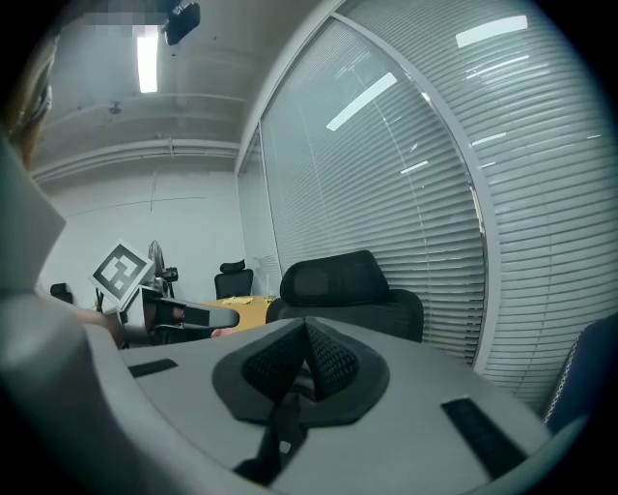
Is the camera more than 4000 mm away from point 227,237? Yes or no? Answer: no
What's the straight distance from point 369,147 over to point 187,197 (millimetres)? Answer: roughly 2340 mm
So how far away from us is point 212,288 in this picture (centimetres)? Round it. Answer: 167 cm or so.
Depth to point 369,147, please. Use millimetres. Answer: Around 429 mm.
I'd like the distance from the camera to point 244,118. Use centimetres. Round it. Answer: Estimated at 152 cm.
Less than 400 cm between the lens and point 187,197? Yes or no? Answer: yes
